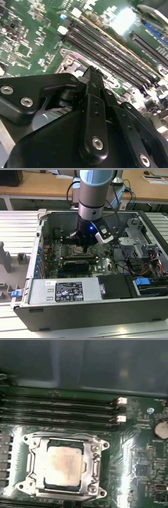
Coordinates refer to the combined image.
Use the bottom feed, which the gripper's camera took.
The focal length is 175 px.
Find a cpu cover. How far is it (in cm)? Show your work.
Pixel: (94, 466)
Edge pixels: (58, 499), (63, 433)
Apparent span = √((63 − 58)² + (499 − 433)²) = 66 px
Actual span ≈ 7.6 cm
Distance = focal length × actual span ÷ apparent span = 175 × 7.6 ÷ 66 = 20.2 cm
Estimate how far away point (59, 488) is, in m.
0.199
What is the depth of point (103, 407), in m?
0.207
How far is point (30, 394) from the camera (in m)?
0.210
